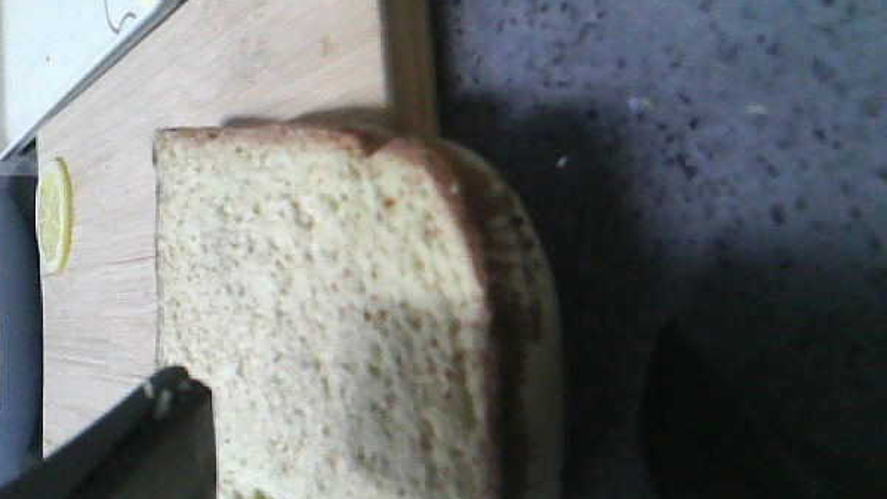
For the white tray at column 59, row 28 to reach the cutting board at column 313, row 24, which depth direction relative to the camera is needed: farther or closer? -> closer
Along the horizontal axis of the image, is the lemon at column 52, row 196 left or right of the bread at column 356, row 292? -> left
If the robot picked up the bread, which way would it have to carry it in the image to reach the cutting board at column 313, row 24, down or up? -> up
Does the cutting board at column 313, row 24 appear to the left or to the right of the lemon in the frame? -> right
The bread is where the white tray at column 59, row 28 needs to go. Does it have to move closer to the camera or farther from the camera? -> closer
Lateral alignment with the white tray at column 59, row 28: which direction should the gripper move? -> left
